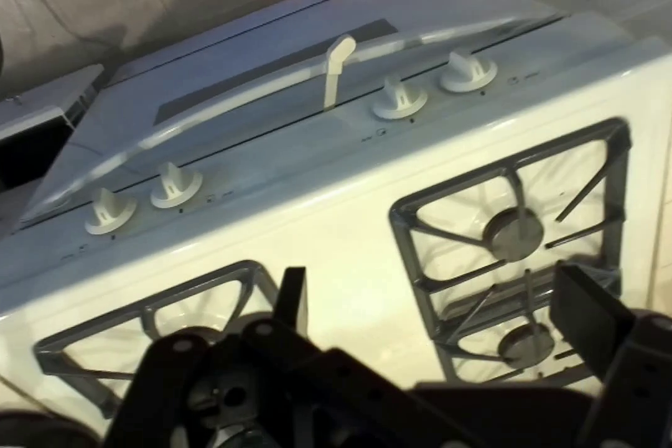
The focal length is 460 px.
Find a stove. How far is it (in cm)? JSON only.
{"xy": [445, 179], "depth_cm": 45.7}
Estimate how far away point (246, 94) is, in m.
0.542
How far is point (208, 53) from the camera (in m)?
0.927
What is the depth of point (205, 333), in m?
0.527
